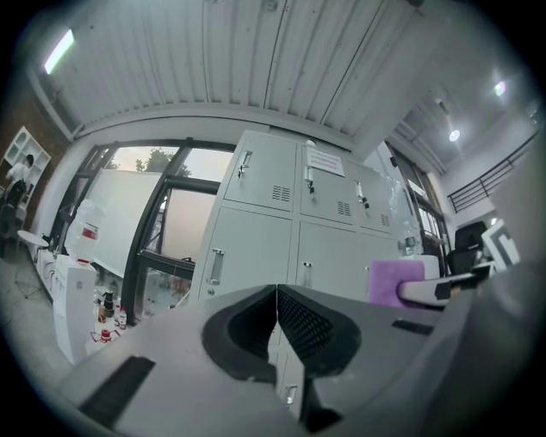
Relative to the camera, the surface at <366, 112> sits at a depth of 107.6 centimetres.
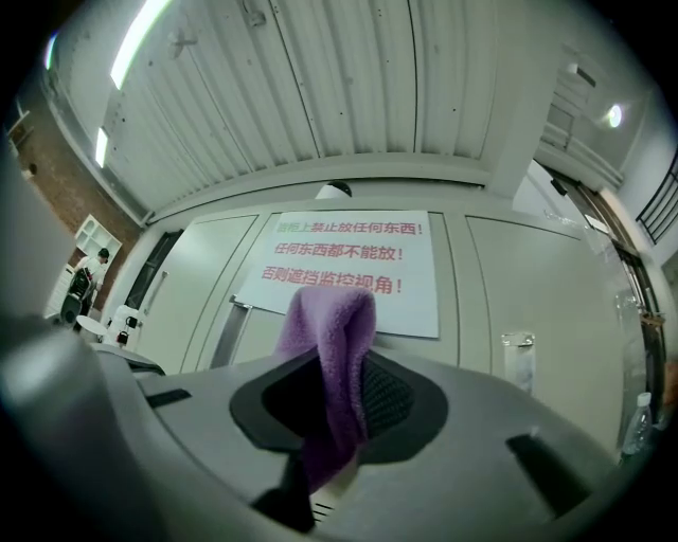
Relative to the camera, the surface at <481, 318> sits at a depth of 11.3 centimetres.
